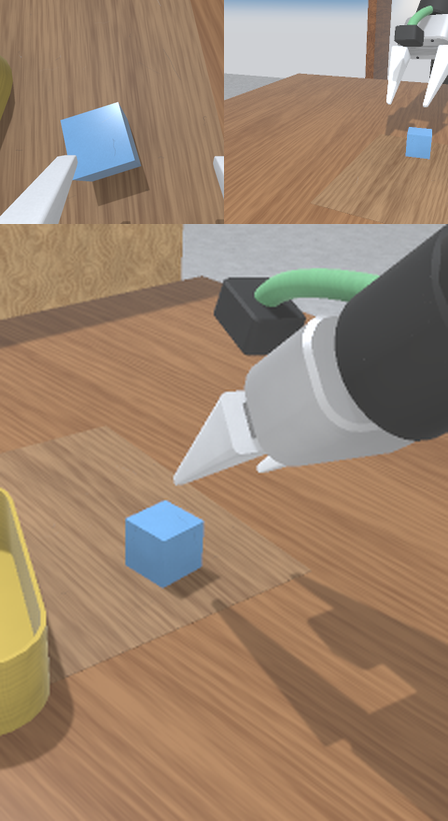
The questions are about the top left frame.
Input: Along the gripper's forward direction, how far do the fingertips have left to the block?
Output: 3.3 centimetres
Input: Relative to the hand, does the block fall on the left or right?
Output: left
